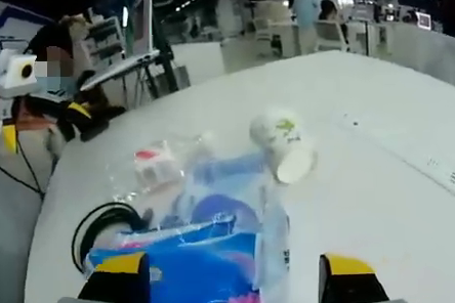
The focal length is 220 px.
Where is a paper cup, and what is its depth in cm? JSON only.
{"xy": [277, 132], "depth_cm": 24.4}
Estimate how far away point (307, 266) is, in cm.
16.6
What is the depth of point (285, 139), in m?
0.234
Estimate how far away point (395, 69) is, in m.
0.569
